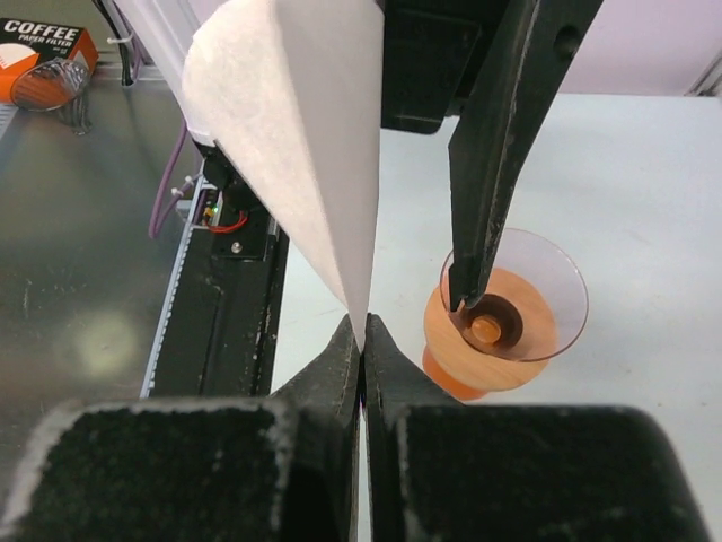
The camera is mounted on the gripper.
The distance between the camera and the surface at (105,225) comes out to 62 cm.
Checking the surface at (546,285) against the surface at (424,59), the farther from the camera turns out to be the surface at (546,285).
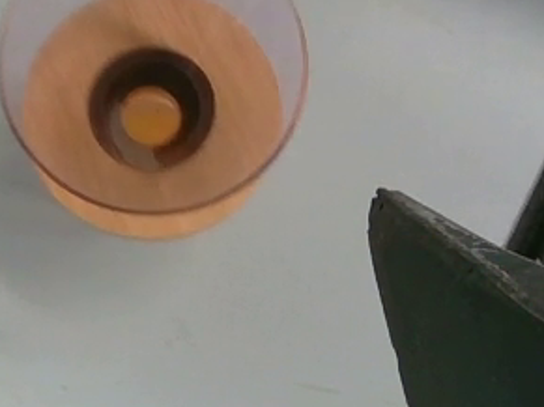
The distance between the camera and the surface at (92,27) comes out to 33 cm.
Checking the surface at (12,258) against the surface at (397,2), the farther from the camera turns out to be the surface at (397,2).
